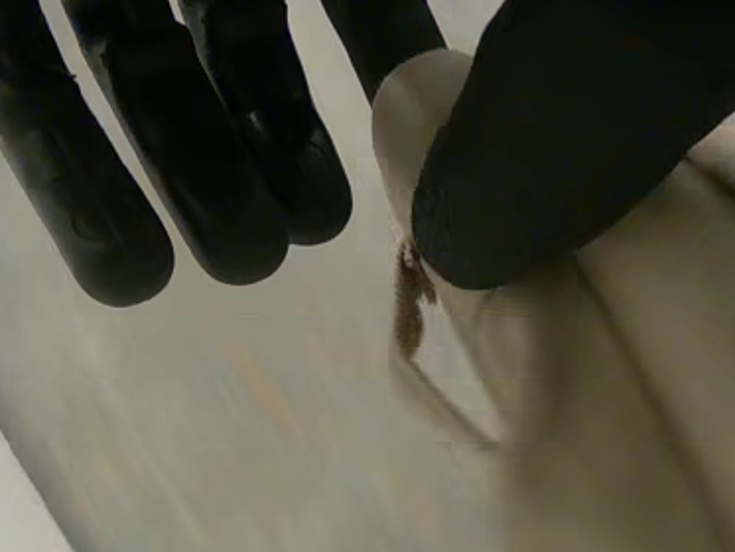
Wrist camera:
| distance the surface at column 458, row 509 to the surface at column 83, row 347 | 37 cm |
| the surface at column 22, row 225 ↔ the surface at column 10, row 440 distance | 21 cm |
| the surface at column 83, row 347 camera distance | 72 cm |
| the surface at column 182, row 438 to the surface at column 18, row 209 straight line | 28 cm |
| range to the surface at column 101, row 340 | 72 cm |
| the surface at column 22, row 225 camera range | 75 cm |
